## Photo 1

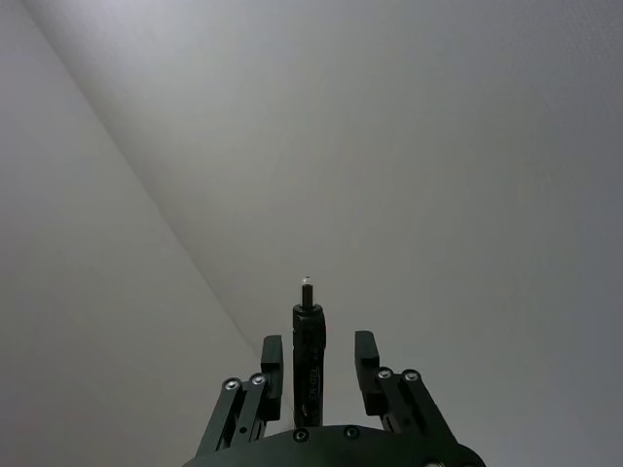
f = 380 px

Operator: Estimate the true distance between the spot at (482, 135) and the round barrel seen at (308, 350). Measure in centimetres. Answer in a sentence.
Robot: The segment joining the spot at (482, 135) and the round barrel seen at (308, 350) has a length of 26.2 centimeters.
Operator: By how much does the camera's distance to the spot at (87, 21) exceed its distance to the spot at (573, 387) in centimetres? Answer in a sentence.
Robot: Relative to the camera, the spot at (87, 21) is deeper than the spot at (573, 387) by 21.0 centimeters.
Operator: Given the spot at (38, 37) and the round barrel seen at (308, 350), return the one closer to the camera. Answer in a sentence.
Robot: Of the spot at (38, 37) and the round barrel seen at (308, 350), the lower depth value goes to the round barrel seen at (308, 350).
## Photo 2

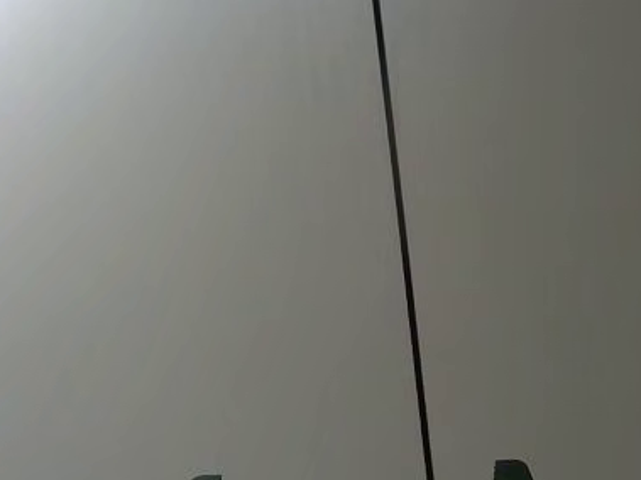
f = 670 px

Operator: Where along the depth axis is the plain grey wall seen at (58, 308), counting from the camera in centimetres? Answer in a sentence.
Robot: Along the camera's viewing axis, the plain grey wall seen at (58, 308) is 49.1 centimeters out.
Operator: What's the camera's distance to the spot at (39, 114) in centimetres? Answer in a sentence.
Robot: The camera sees the spot at (39, 114) at a depth of 51.6 centimeters.
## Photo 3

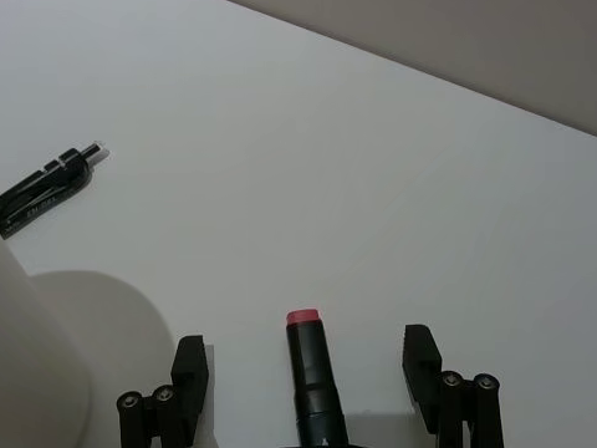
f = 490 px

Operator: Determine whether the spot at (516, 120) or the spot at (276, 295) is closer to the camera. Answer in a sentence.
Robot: Depth-wise, of the spot at (516, 120) and the spot at (276, 295), the nearer is the spot at (276, 295).
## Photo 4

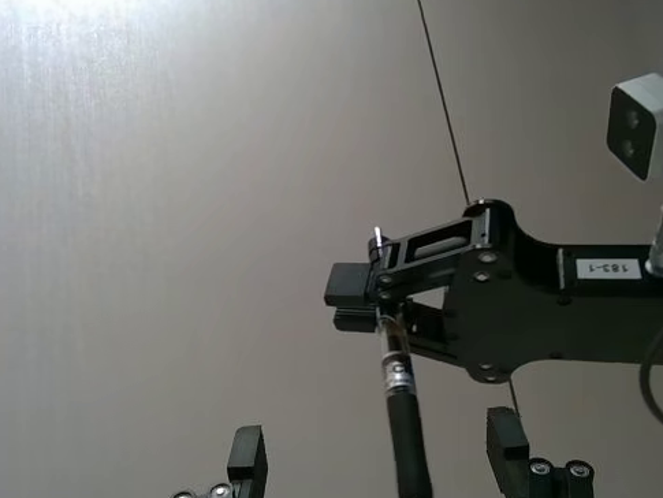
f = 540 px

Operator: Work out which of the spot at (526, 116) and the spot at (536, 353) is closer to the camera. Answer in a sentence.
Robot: Looking at the spot at (526, 116) and the spot at (536, 353), the camera sits closer to the spot at (536, 353).
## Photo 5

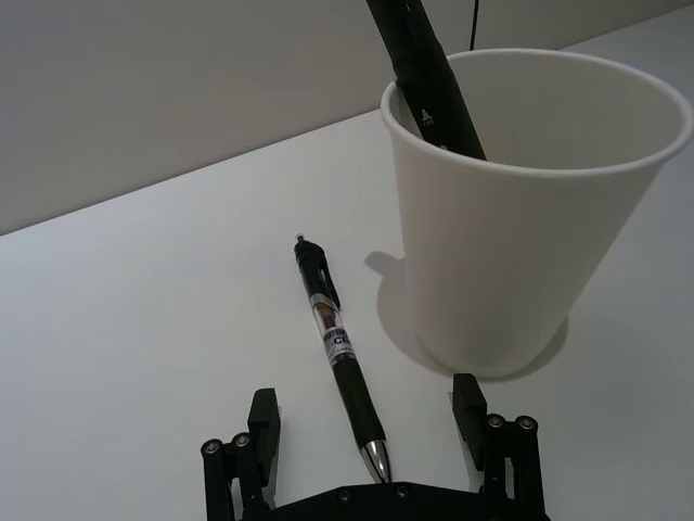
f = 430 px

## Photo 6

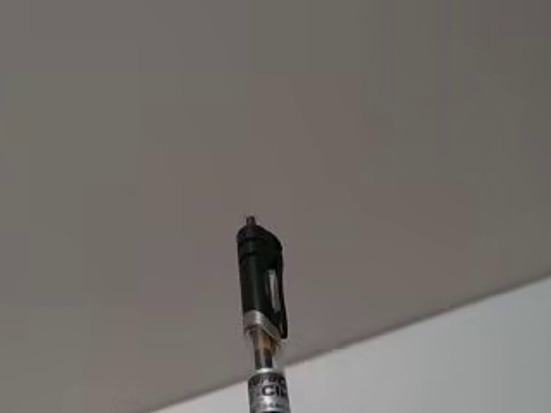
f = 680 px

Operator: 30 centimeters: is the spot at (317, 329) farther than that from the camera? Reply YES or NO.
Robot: YES
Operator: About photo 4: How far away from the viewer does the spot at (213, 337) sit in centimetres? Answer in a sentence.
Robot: The distance between the lens and the spot at (213, 337) is 40.6 centimeters.
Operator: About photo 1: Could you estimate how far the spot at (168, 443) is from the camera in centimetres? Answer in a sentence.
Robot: The depth of the spot at (168, 443) is 70.2 centimeters.
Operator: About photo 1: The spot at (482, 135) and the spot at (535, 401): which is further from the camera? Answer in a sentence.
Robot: Between the spot at (482, 135) and the spot at (535, 401), the one lying at greater depth is the spot at (535, 401).
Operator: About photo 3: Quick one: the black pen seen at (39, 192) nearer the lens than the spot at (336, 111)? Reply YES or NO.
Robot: YES
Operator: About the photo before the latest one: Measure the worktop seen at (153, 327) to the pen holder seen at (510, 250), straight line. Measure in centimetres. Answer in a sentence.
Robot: From the worktop seen at (153, 327) to the pen holder seen at (510, 250) it is 18.2 centimeters.
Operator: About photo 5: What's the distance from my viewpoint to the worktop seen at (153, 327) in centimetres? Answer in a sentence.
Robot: The worktop seen at (153, 327) is at a depth of 22.1 centimeters.
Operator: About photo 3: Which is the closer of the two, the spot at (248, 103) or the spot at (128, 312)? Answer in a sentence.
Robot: The nearer to the camera, of the spot at (248, 103) and the spot at (128, 312), is the spot at (128, 312).
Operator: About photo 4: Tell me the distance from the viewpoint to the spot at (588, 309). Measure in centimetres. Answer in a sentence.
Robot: The range from the camera to the spot at (588, 309) is 20.5 centimeters.
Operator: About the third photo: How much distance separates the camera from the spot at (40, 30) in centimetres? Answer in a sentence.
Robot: The spot at (40, 30) appears at a camera distance of 27.7 centimeters.
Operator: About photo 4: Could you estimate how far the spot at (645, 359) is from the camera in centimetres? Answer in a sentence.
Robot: The range from the camera to the spot at (645, 359) is 22.0 centimeters.
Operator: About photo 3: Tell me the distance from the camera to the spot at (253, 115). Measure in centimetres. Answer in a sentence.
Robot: The z-distance from the camera to the spot at (253, 115) is 25.2 centimeters.
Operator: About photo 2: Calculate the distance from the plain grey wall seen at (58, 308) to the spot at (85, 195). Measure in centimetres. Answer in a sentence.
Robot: The straight-line distance between the plain grey wall seen at (58, 308) and the spot at (85, 195) is 8.5 centimeters.
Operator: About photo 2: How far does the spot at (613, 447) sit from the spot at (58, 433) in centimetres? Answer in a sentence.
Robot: The estimated distance from the spot at (613, 447) to the spot at (58, 433) is 37.3 centimeters.
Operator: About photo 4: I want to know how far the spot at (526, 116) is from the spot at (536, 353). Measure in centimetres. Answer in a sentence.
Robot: The actual distance between the spot at (526, 116) and the spot at (536, 353) is close to 51.9 centimeters.
